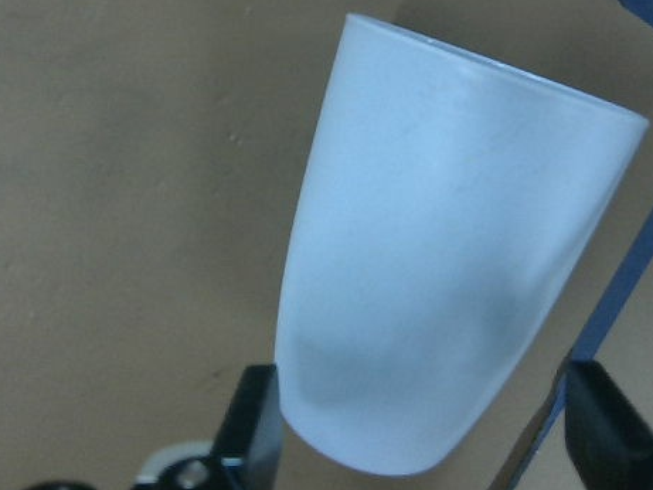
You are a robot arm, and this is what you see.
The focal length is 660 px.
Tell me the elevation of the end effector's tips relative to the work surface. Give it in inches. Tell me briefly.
The tips are 2.2 in up.
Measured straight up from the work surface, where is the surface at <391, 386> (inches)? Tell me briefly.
It's 1.9 in up.
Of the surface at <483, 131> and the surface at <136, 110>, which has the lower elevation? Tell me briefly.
It's the surface at <136, 110>.
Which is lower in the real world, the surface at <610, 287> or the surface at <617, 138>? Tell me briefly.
The surface at <610, 287> is lower.
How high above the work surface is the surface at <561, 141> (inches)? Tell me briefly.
It's 2.0 in up.
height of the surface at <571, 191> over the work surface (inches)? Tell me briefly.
It's 1.9 in up.
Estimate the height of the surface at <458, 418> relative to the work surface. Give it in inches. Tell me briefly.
Its height is 1.7 in.
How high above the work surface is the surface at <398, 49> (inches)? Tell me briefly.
It's 1.8 in up.
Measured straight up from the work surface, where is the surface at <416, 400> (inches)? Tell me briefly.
It's 1.9 in up.
